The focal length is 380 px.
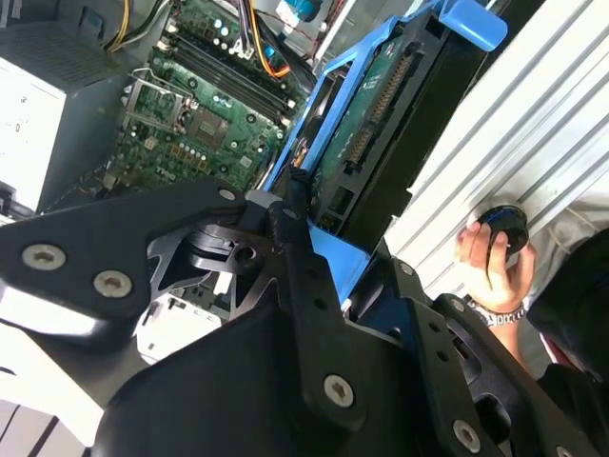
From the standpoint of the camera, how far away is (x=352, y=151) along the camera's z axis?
123 millimetres

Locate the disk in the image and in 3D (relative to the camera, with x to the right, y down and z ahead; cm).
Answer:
(366, 125), at (2.1, -3.3, 12.3)

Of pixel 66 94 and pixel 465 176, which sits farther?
pixel 465 176

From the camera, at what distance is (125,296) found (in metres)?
0.07

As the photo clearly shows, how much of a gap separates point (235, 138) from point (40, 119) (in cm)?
20.0

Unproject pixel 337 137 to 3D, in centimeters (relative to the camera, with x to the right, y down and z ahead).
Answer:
(1.4, -3.5, 14.9)

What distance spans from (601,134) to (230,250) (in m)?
0.52

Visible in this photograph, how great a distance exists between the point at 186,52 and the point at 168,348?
52.2cm

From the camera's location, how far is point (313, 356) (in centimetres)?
6.7

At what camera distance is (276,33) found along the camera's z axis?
35.5 centimetres

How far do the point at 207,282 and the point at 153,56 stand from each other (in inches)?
10.05

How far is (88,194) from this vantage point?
42.6cm

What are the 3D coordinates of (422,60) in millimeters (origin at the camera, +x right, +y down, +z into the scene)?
(36, -51, 114)

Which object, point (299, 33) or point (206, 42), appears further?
point (206, 42)

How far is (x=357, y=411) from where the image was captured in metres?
0.06

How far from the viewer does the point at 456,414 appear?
70 millimetres

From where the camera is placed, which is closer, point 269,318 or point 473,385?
point 269,318

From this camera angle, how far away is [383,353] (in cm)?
8.5
